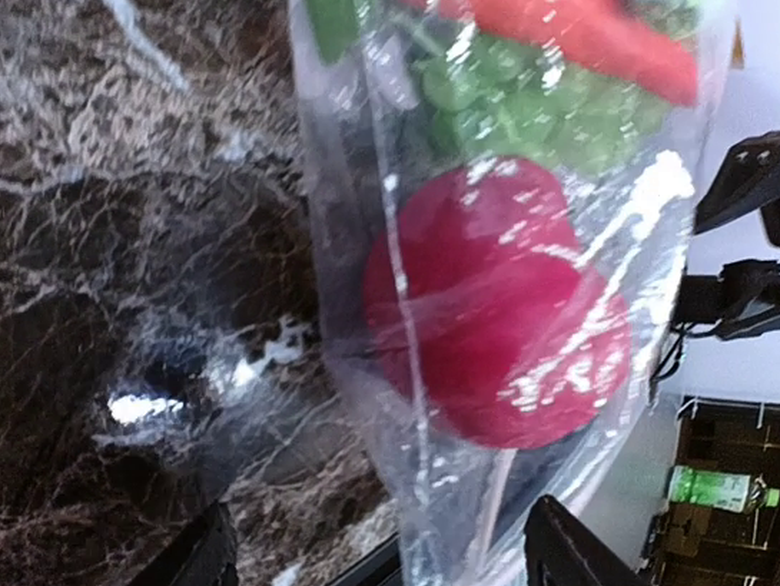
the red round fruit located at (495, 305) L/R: right
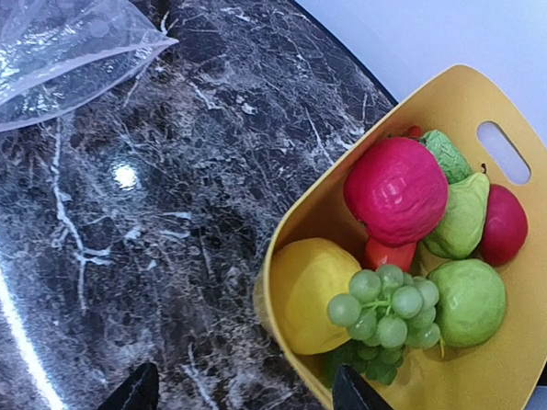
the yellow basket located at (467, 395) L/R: right
